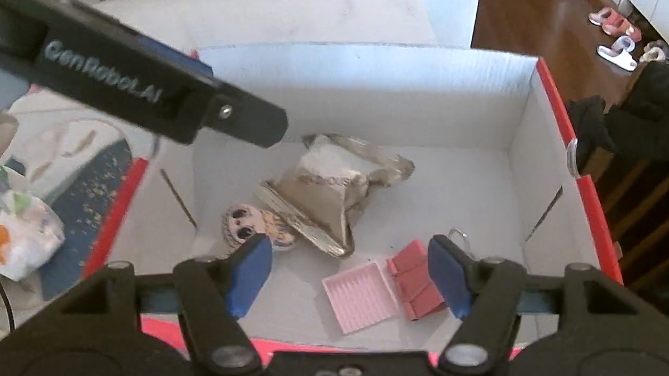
The width of the pink comb is 48 millimeters.
Measured from the camera, the box is 255 millimeters away.
